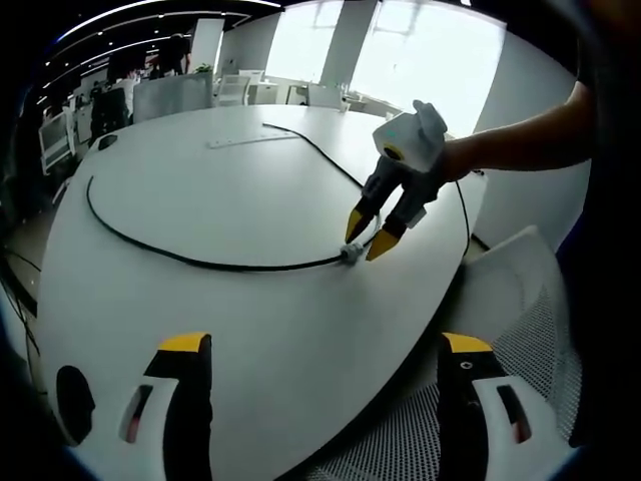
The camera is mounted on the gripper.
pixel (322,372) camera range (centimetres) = 17.0
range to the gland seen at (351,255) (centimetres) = 27.0
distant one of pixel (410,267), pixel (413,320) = pixel (410,267)
